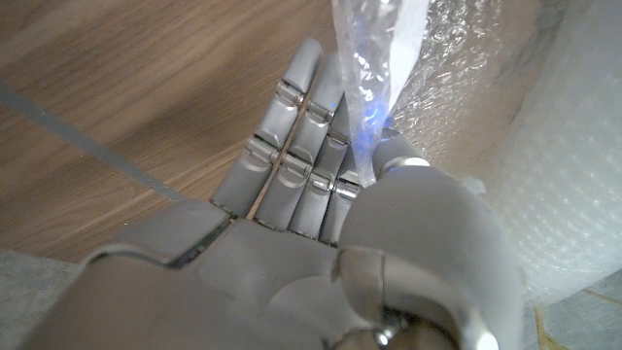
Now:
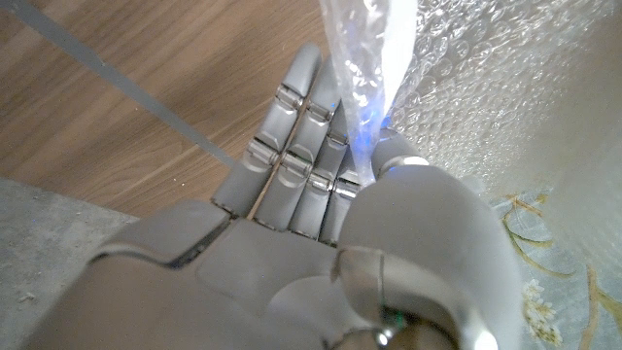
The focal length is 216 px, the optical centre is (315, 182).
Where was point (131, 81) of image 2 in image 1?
[77, 129]
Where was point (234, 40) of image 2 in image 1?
[194, 94]
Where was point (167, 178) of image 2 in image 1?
[116, 223]
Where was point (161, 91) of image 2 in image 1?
[112, 139]
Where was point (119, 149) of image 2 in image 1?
[58, 195]
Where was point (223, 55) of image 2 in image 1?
[181, 108]
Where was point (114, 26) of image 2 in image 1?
[58, 78]
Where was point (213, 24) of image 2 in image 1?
[171, 80]
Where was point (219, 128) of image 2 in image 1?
[177, 174]
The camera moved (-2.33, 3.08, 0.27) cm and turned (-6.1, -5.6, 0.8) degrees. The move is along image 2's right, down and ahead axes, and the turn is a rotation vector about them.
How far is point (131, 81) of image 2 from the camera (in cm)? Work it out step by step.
Same point in image 1: (77, 129)
Lens distortion: small, but non-square pixels can throw off triangulation
Estimated depth ≈ 24.0 cm
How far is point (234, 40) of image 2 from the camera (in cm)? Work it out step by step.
Same point in image 1: (194, 94)
Lens distortion: small, but non-square pixels can throw off triangulation
Estimated depth ≈ 23.8 cm
